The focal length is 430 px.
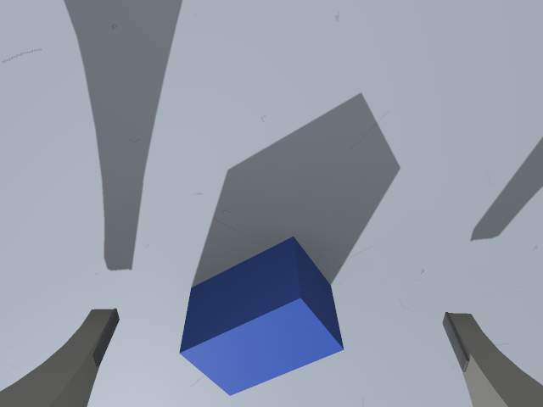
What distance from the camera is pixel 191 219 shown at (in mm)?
119

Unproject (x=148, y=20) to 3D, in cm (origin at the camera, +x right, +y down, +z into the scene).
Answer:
(-2.6, -3.9, 9.1)

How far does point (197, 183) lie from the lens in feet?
0.37

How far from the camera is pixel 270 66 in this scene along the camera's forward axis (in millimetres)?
97

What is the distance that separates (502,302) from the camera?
141 mm

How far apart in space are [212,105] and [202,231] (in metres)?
0.04

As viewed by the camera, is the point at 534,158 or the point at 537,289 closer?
the point at 534,158

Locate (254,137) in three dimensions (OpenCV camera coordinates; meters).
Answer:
(-0.004, -0.016, 0.106)

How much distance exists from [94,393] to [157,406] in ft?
0.08

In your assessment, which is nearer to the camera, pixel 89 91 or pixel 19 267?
pixel 89 91

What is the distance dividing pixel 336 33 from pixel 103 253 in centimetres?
8.7

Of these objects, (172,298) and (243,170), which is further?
(172,298)

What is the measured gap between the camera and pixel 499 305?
0.14 meters

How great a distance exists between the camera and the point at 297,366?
0.12 meters

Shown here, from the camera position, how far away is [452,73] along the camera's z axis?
0.10 m

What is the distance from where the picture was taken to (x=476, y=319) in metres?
0.14

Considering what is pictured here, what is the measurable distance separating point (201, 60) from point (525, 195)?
0.09 meters
